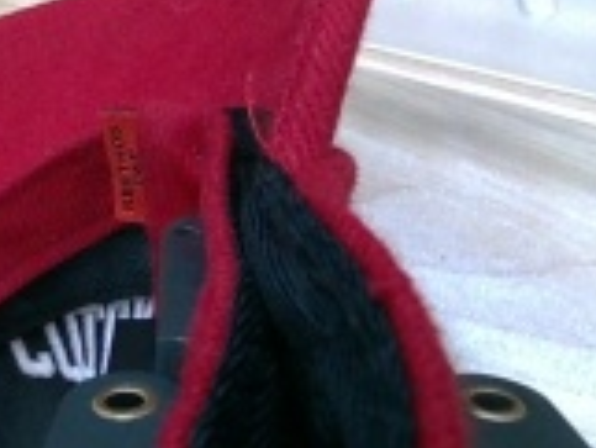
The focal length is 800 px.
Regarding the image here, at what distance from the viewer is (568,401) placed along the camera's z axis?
0.19m

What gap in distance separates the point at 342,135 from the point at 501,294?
0.08 m

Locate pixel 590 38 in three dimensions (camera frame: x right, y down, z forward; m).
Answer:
(0.076, -0.049, 0.225)

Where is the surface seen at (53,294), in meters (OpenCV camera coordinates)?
(-0.059, 0.017, 0.186)

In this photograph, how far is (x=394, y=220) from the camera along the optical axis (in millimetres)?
232

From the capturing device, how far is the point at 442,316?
210 mm

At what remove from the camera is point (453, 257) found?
22.0 cm

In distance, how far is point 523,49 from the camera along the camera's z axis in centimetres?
24.3

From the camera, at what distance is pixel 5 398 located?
7.44 inches

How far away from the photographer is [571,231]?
21.8cm

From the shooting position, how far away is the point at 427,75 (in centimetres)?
26.5

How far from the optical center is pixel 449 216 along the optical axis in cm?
22.9

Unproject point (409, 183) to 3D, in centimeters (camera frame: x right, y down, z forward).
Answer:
(3.1, -1.2, 23.9)
